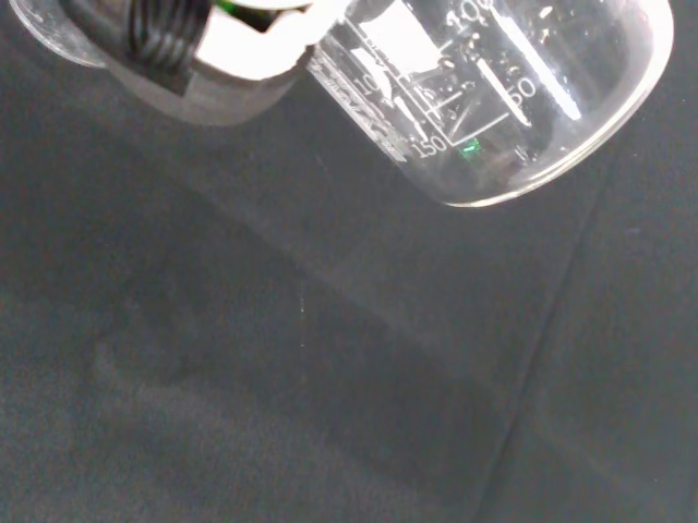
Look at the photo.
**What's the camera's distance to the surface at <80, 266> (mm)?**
Depth: 245mm.

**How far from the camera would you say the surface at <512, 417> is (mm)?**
The depth is 380mm.

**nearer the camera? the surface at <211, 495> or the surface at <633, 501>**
The surface at <211, 495> is nearer.

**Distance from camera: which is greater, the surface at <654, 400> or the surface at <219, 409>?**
The surface at <654, 400>, I'd say.

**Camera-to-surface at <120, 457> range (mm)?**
That's 254mm.

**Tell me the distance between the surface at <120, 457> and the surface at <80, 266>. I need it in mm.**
Close to 74mm.

